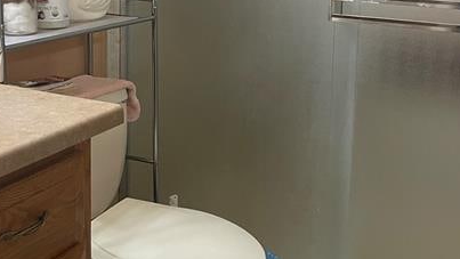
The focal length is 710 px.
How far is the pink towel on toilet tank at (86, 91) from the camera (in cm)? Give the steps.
Opposite edges: (40, 85), (136, 121)
Actual span ≈ 26.5 cm
Span in the image = √((136 − 40)² + (121 − 85)²) = 103 px
Depth = focal length × actual span ÷ span in the image = 710 × 26.5 ÷ 103 = 182.7 cm
